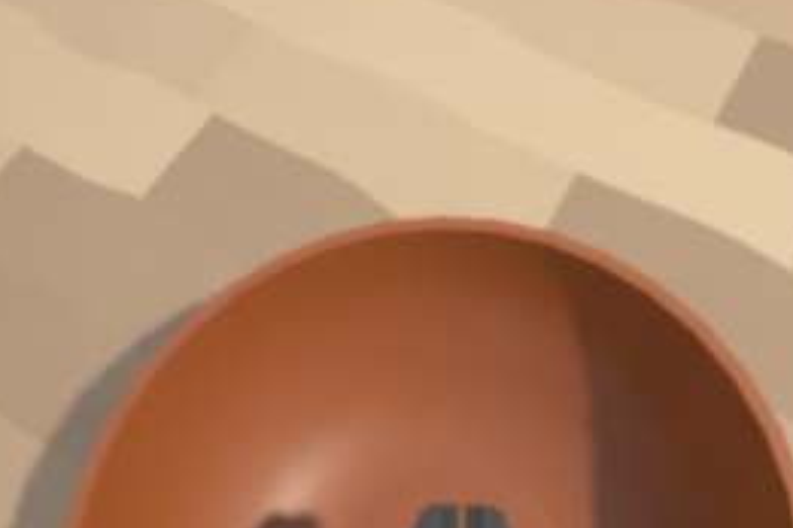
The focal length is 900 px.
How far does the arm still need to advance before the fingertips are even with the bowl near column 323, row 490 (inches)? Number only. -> 1.8
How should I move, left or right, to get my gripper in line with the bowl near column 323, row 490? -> left
